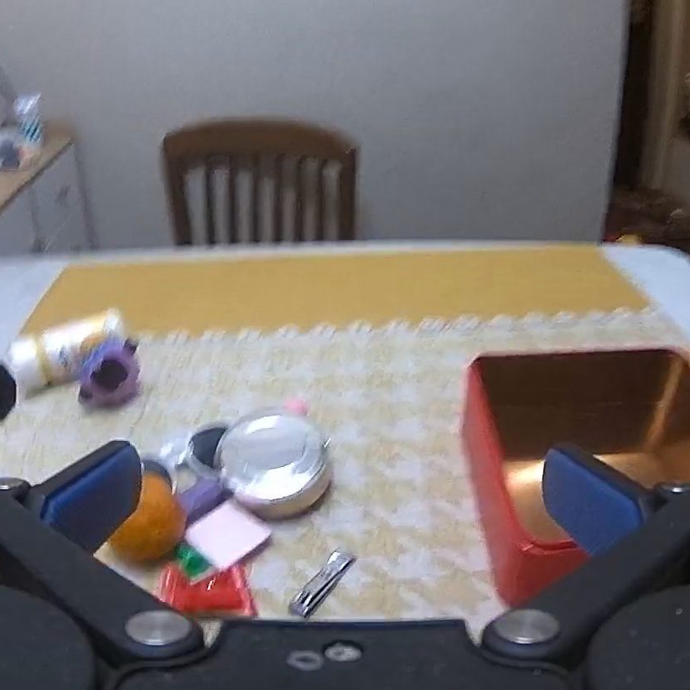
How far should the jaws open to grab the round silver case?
71 mm.
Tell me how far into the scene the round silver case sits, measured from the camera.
400 mm.
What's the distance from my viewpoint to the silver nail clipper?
338 mm.
